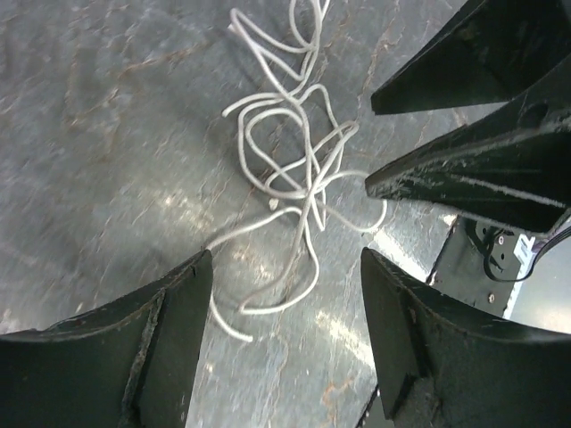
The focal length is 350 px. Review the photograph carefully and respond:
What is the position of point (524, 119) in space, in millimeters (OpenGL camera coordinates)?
(75, 31, -111)

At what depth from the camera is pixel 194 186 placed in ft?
0.612

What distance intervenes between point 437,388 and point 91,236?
6.03 inches

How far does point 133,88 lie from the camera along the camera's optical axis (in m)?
0.171

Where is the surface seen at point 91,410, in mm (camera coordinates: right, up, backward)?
(-36, -35, -62)

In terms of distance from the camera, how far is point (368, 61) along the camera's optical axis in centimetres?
25.7

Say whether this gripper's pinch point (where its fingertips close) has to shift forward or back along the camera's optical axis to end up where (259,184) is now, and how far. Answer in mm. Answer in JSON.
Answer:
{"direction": "forward", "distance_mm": 53}

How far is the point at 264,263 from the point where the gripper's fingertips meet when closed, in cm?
6.1

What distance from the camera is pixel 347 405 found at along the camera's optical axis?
0.788 feet

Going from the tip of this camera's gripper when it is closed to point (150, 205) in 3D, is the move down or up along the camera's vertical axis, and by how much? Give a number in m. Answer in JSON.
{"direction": "up", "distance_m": 0.024}

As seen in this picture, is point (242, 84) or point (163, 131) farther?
point (242, 84)

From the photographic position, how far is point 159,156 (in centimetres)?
17.7

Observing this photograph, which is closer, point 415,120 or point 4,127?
point 4,127

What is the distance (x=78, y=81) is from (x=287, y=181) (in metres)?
0.119

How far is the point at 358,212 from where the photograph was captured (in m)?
0.248

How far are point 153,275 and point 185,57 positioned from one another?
115 millimetres

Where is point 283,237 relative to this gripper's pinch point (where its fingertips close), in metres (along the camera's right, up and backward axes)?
(-0.002, 0.006, -0.066)

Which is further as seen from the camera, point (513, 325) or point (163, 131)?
point (163, 131)

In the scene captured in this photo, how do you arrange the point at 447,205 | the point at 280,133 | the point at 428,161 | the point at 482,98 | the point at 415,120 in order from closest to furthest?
the point at 428,161, the point at 447,205, the point at 482,98, the point at 280,133, the point at 415,120

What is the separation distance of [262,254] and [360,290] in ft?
0.274

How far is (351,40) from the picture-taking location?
0.813 ft

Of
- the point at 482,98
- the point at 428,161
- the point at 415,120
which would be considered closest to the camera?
the point at 428,161

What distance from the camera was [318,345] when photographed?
22.8 centimetres

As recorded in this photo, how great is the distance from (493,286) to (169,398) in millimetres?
331

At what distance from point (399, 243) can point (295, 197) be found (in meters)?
0.101

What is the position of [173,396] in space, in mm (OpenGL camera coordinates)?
(-33, -51, -98)

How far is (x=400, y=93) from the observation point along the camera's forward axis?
0.626ft
